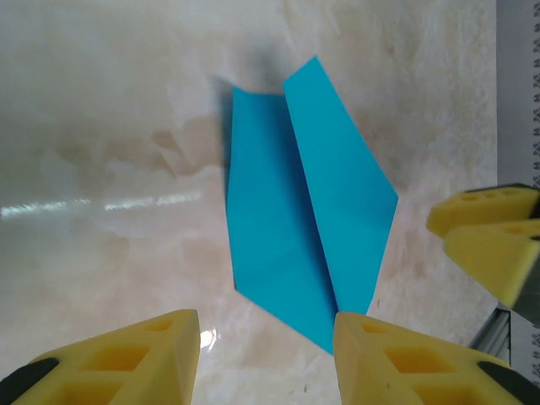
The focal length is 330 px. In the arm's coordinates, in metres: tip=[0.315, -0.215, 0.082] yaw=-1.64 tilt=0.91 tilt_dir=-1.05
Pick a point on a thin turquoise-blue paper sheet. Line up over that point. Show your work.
Thin turquoise-blue paper sheet: at (302, 187)
Where the gripper would land: (152, 285)
Error right in the image ≈ 0.096 m
Error up in the image ≈ 0.045 m
Image right, in the arm's axes = (cos(yaw), sin(yaw)) = (cos(-1.64), sin(-1.64)) = (-0.069, -0.998)
Image up, in the arm's axes = (-sin(yaw), cos(yaw)) = (0.998, -0.069)
Move = error right · image right + error up · image up = 0.096 · (-0.069, -0.998) + 0.045 · (0.998, -0.069) = (0.038, -0.099) m
New position = tip + move = (0.315, -0.215) + (0.038, -0.099) = (0.353, -0.314) m
Distance to move = √(0.038² + (-0.099)²) = 0.106 m
Lined up before moving (within 0.02 m)? 0.106 ≥ 0.02, so no
